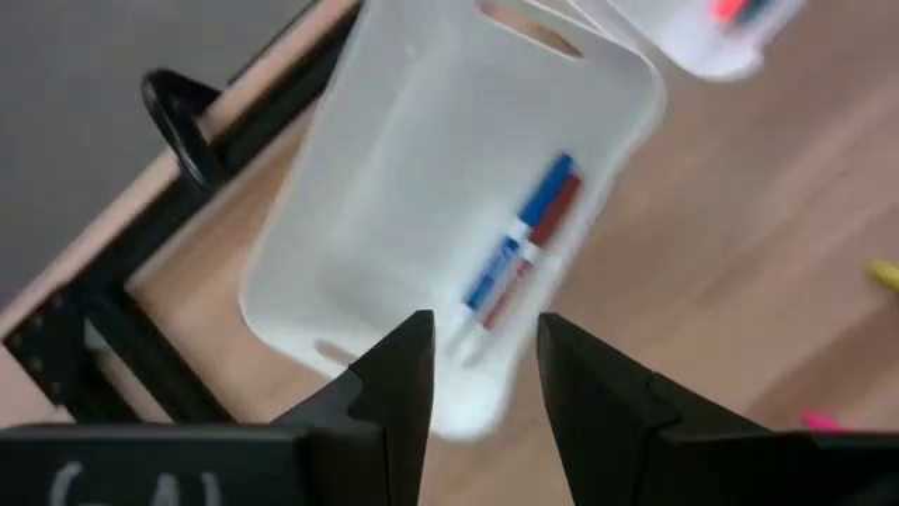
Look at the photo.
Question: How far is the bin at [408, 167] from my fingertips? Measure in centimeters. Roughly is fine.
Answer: My estimate: 19 centimeters.

